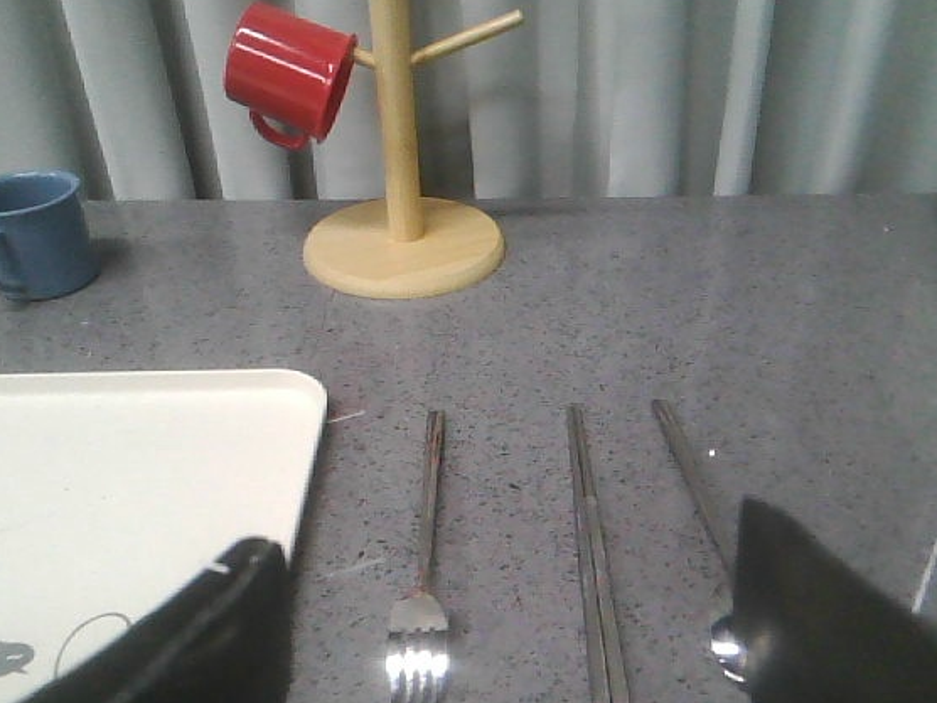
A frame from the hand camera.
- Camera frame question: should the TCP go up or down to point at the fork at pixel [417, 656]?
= down
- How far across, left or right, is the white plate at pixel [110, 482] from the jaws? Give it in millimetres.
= 199 left
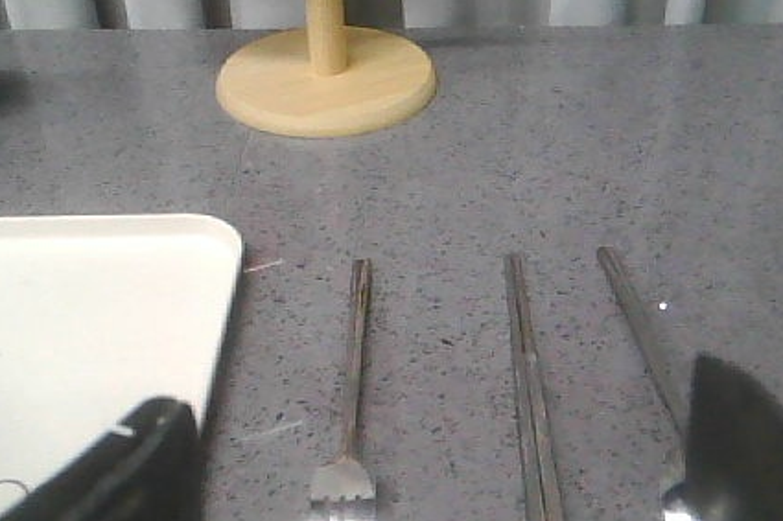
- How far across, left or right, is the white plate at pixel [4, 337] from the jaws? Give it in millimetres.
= 199 left
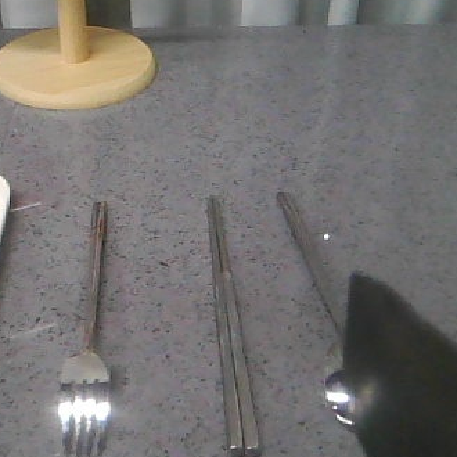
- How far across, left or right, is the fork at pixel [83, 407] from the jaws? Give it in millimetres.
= 37 left
